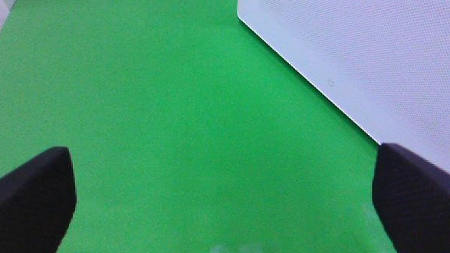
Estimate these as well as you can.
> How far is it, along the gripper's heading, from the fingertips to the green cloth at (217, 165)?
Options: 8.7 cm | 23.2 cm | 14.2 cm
23.2 cm
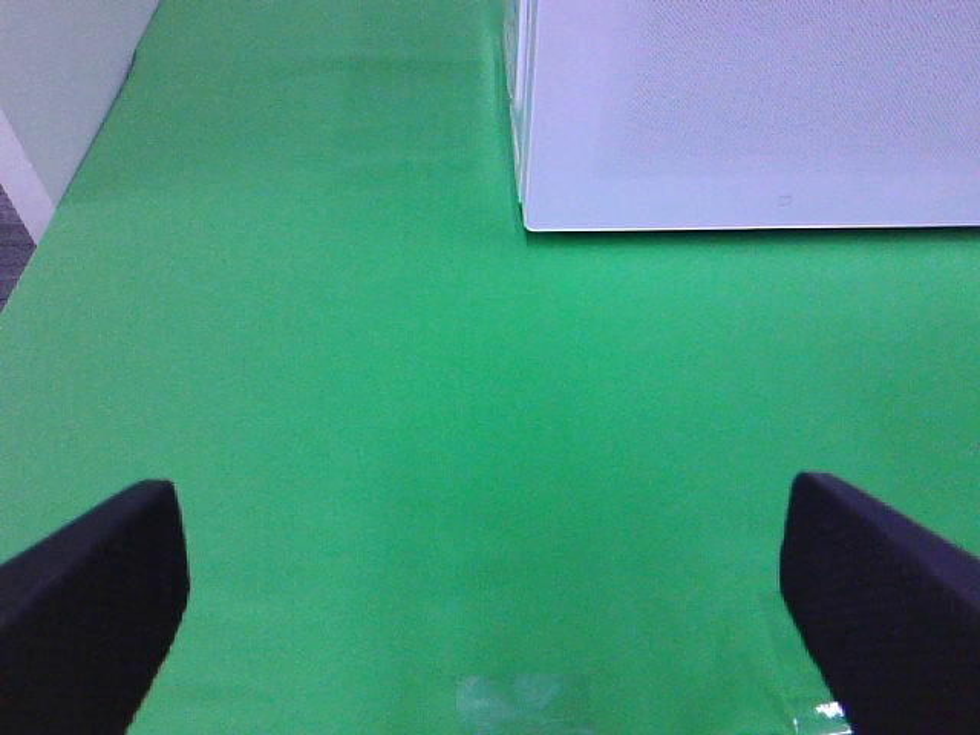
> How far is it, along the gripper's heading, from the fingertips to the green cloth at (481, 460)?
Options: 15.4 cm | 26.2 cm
26.2 cm
